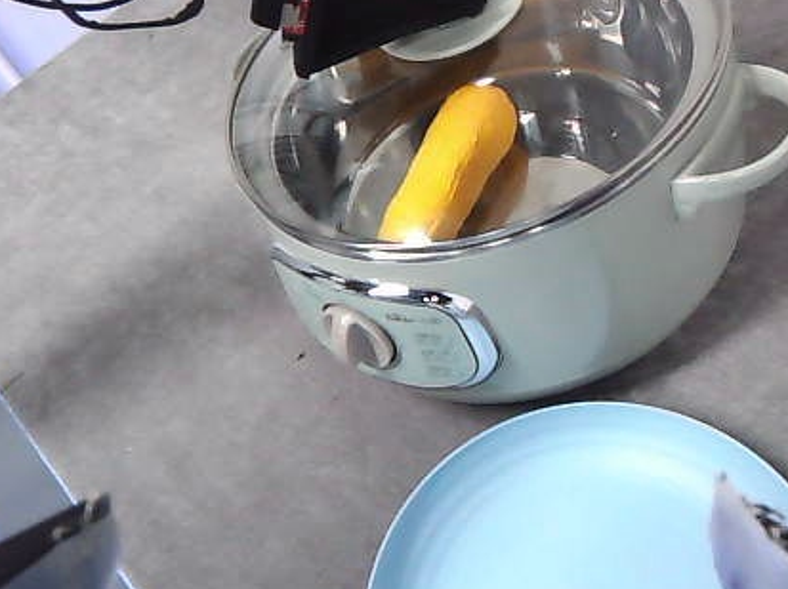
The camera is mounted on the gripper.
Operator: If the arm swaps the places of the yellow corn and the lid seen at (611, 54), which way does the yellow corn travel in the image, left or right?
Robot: Right.
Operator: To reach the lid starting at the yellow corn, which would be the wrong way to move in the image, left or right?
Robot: Left.
